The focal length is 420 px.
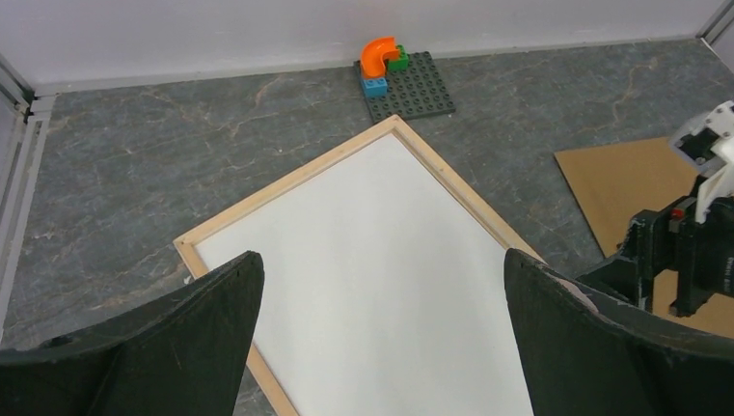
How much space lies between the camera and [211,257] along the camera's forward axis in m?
0.495

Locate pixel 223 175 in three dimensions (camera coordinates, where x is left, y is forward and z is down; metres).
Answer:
(0.187, 0.555, -0.043)

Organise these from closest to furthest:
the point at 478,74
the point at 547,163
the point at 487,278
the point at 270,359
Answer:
the point at 270,359 < the point at 487,278 < the point at 547,163 < the point at 478,74

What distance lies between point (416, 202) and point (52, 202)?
45.1cm

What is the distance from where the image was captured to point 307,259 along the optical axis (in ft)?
1.641

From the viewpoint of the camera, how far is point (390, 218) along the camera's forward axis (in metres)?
0.531

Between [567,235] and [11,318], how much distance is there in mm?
646

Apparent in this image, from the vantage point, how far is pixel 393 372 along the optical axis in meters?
0.440

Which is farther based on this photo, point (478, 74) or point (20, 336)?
point (478, 74)

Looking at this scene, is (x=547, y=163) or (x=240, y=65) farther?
(x=240, y=65)

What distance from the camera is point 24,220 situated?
516 millimetres

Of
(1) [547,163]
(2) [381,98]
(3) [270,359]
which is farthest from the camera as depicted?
(2) [381,98]

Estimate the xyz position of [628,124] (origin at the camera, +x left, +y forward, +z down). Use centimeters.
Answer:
(-40.8, 62.7, -12.9)

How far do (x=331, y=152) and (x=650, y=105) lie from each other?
52.2 centimetres

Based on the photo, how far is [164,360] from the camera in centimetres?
8.5

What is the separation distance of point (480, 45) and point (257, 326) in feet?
1.849

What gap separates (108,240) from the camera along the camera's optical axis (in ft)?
1.655

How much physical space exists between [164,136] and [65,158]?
0.407 ft

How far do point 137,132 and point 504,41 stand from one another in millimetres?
591

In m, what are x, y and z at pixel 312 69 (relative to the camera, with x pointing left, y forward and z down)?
(0.085, 0.657, -0.217)

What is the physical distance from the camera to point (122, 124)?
59.2cm

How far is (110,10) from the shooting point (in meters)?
0.559

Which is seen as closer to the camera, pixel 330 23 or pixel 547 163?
pixel 547 163
